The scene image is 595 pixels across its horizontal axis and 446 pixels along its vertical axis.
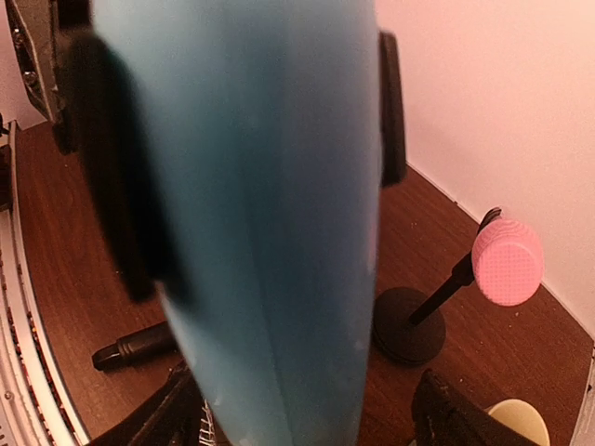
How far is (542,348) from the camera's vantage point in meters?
0.396

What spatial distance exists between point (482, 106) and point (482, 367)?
45.7 cm

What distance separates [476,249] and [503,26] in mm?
513

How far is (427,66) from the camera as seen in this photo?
1.827 ft

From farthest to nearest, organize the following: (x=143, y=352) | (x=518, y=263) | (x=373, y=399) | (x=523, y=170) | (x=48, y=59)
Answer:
(x=523, y=170)
(x=373, y=399)
(x=143, y=352)
(x=518, y=263)
(x=48, y=59)

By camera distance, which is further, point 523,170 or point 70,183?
point 523,170

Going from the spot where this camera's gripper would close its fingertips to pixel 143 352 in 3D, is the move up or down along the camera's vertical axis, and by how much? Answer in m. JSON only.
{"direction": "down", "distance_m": 0.080}

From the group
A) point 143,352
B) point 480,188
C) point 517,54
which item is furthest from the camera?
point 480,188

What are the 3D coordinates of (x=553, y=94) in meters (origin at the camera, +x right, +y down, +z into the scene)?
(0.434, -0.218, 0.393)

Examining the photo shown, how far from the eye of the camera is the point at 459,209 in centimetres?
59.1

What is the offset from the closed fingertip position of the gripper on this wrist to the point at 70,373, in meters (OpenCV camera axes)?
(-0.255, 0.112, 0.159)

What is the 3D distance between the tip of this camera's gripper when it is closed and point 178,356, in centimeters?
26.9

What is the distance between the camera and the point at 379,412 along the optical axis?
30.4 centimetres

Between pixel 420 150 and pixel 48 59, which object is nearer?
pixel 48 59

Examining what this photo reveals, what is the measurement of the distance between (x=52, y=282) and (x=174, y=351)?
19.3 centimetres

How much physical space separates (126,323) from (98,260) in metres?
0.102

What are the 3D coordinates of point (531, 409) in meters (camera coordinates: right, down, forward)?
(0.200, 0.165, 0.190)

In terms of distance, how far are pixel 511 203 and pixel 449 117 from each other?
0.214 m

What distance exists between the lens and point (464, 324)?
40.5 cm

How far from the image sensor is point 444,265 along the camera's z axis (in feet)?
1.565

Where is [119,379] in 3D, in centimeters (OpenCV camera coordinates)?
(-19.4, 16.8, 26.7)

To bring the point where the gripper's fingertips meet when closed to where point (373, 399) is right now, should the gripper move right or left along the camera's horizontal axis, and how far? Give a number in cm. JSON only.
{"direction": "right", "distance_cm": 7.9}

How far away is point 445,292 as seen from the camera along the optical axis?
1.012ft

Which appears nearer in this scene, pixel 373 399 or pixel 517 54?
pixel 373 399

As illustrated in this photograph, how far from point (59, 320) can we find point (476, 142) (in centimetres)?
73.7

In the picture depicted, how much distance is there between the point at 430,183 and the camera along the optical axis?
2.059ft

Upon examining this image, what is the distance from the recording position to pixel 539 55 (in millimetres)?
384
